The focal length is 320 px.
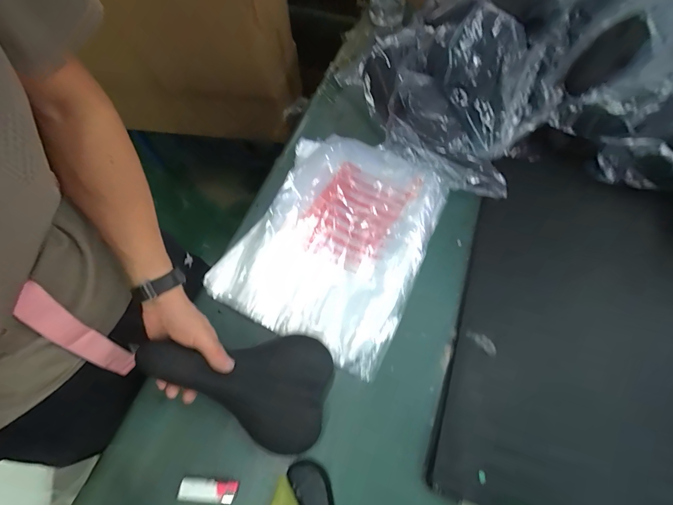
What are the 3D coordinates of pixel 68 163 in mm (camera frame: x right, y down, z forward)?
(-283, -94, 336)

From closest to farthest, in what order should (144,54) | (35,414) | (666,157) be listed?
1. (35,414)
2. (666,157)
3. (144,54)

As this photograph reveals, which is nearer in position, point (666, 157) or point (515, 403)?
point (515, 403)

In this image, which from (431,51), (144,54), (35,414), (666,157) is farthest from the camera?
(144,54)

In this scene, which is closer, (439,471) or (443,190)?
(439,471)

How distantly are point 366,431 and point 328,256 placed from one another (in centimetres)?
29.6

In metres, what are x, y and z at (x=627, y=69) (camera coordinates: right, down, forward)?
(0.553, -0.347, 0.605)

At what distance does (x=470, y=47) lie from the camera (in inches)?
25.78

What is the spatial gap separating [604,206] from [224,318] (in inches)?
30.19

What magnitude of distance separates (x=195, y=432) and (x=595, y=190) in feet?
2.796

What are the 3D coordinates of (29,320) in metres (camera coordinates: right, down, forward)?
(-0.318, 0.070, 0.329)

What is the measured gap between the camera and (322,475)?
447 mm

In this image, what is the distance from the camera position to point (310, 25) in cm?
111.9

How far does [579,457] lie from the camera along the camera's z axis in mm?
426

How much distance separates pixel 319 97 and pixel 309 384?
706mm

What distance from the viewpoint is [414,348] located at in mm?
534

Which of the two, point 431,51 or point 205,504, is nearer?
point 205,504

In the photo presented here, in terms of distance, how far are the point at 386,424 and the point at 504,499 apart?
0.171 metres

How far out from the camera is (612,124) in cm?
57.4

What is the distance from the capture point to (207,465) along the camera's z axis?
0.454 meters

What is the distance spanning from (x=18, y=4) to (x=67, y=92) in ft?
0.284

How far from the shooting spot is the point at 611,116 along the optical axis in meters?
0.569

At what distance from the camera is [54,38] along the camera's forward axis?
26.3 centimetres
